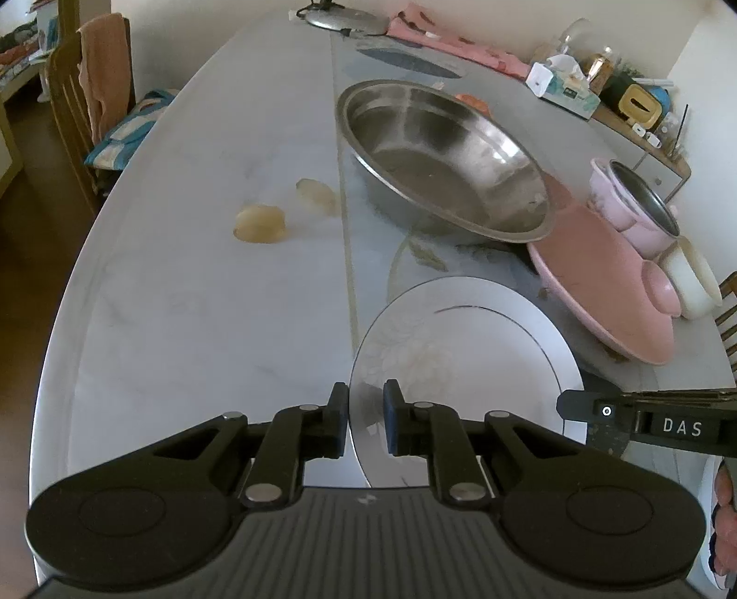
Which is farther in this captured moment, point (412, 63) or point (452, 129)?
point (412, 63)

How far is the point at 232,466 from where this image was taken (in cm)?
7.2

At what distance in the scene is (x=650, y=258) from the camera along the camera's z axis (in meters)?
0.301

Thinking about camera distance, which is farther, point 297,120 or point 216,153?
point 297,120

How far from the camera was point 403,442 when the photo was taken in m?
0.096

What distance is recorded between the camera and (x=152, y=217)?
208 millimetres

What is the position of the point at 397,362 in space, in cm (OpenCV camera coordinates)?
(1.4, 3.1, 16.9)

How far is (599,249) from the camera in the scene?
11.92 inches

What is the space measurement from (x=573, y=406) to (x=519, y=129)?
0.438m

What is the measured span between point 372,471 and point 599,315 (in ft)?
0.803

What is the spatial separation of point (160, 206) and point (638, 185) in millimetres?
524

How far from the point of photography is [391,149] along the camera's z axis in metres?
0.289

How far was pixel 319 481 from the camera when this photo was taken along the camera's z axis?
0.149m

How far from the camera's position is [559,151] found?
450mm

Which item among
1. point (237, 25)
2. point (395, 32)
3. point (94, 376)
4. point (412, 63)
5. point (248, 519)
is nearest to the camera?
point (248, 519)

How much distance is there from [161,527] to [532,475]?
0.073 m

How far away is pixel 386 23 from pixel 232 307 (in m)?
0.766

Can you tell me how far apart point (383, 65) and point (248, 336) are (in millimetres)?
487

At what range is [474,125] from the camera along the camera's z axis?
294 millimetres

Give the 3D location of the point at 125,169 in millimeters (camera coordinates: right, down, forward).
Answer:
(-205, -111, 227)

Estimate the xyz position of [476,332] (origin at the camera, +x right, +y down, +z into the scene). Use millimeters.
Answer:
(61, 18, 189)

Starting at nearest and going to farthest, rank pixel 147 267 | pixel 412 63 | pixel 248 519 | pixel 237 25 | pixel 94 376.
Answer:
pixel 248 519 → pixel 94 376 → pixel 147 267 → pixel 412 63 → pixel 237 25

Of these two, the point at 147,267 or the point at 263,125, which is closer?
the point at 147,267
